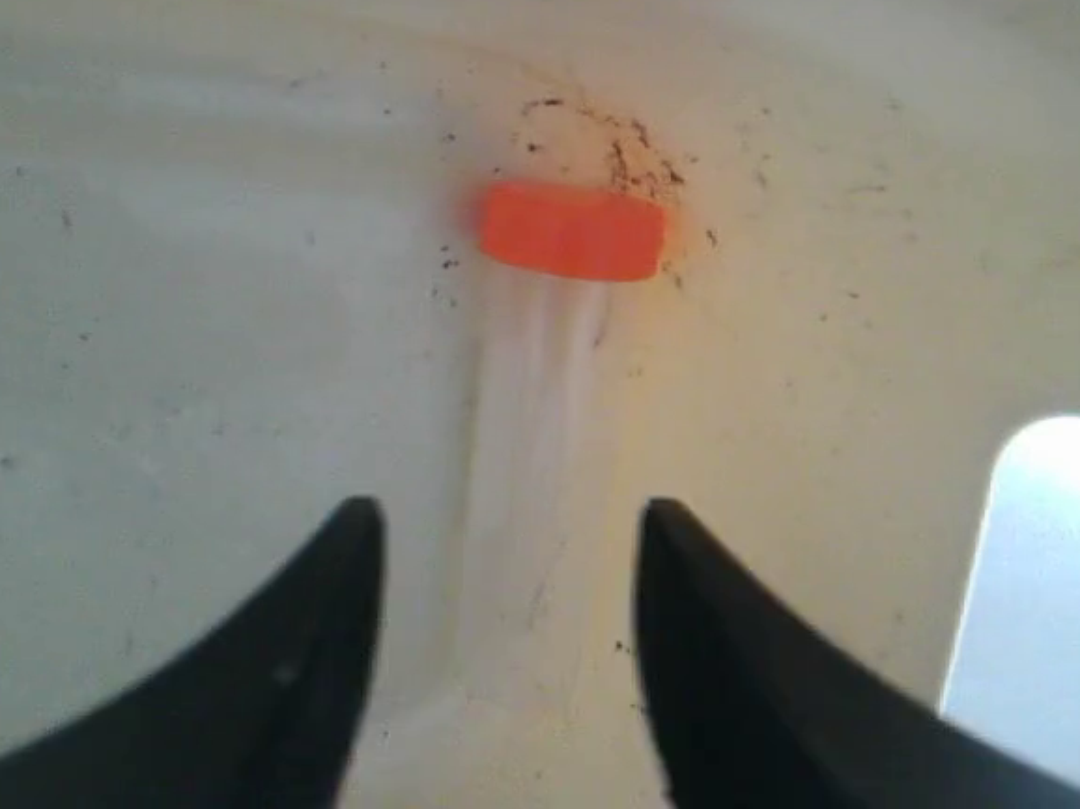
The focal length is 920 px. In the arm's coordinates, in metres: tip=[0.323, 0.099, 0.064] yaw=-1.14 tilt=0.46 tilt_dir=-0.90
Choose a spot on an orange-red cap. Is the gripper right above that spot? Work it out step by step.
Orange-red cap: at (548, 228)
Going straight down, the gripper lands at: (365, 405)
Error right in the picture: about 0.028 m
Error up in the picture: about 0.037 m
Picture right, in the arm's axes = (cos(yaw), sin(yaw)) = (cos(-1.14), sin(-1.14)) = (0.418, -0.909)
Picture up, in the arm's axes = (-sin(yaw), cos(yaw)) = (0.909, 0.418)
Move = error right * picture right + error up * picture up = 0.028 * (0.418, -0.909) + 0.037 * (0.909, 0.418) = (0.045, -0.010) m
Target = tip + move = (0.323, 0.099) + (0.045, -0.010) = (0.368, 0.089) m
Length of the move = sqrt(0.045^2 + (-0.010)^2) = 0.046 m
Lined up (within 0.02 m)? 0.046 >= 0.02, so no
